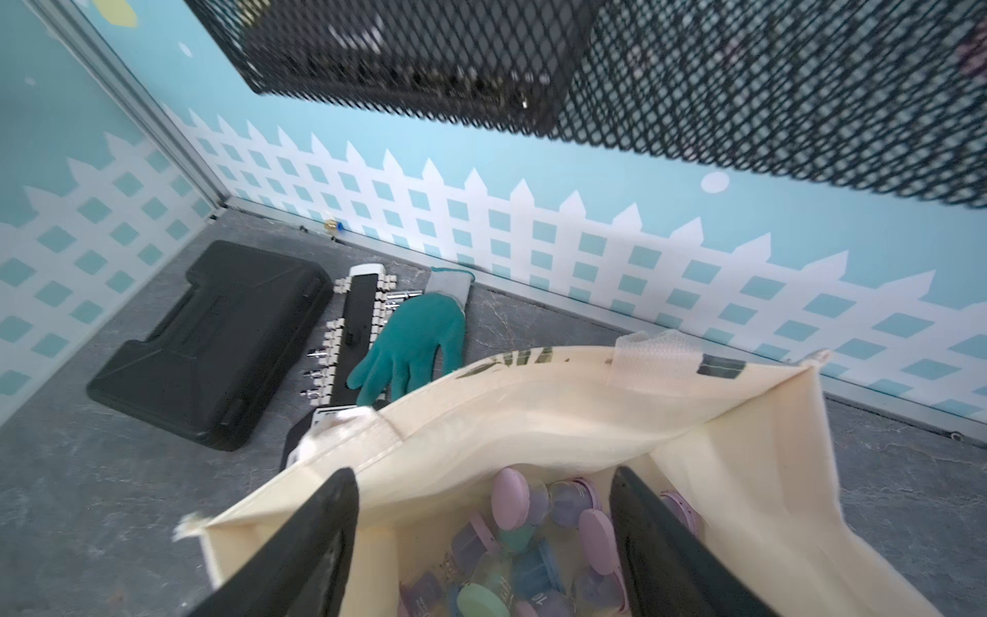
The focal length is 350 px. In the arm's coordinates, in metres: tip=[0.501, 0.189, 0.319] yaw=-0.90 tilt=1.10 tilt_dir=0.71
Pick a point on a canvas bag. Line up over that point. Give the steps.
Canvas bag: pixel (464, 429)
Where the gripper would land: (506, 549)
Gap right in the image ≈ -0.022 m
Gap up in the image ≈ 0.052 m
Image right, in the arm's axes = (cos(yaw), sin(yaw)) = (cos(-0.90), sin(-0.90)) = (0.622, -0.783)
Image up, in the arm's axes = (-sin(yaw), cos(yaw)) = (0.783, 0.622)
Move = gap right · image right + gap up · image up = -0.022 · (0.622, -0.783) + 0.052 · (0.783, 0.622) = (0.027, 0.050) m
Goal = tip + move = (0.501, 0.189) + (0.027, 0.050) = (0.528, 0.239) m
Distance to move = √(0.027² + 0.050²) = 0.057 m
Lined up before moving (within 0.02 m)? 0.057 ≥ 0.02, so no
